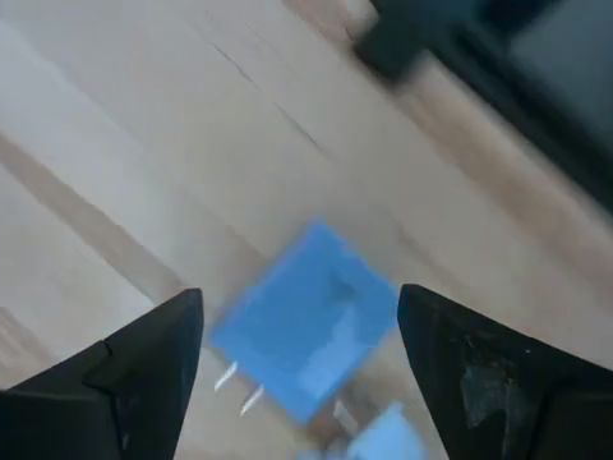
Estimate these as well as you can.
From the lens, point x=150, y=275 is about 161 millimeters away.
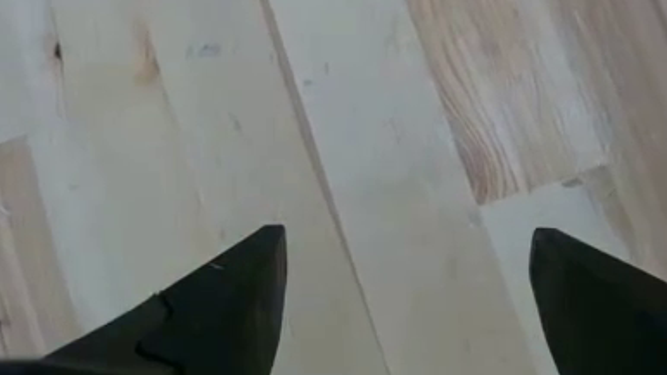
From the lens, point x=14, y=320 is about 194 millimeters away.
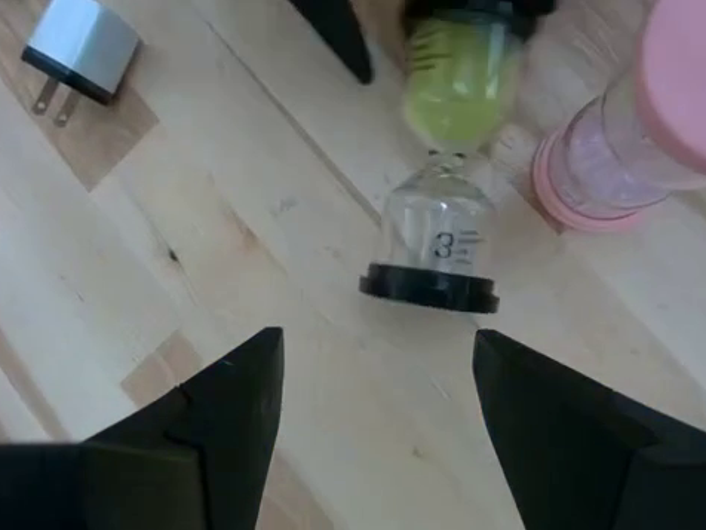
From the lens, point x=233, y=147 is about 200 millimeters away.
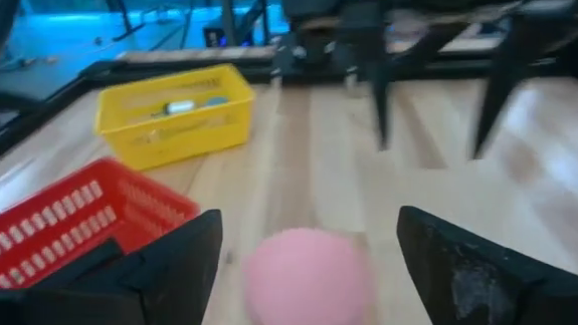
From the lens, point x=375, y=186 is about 296 millimeters away.
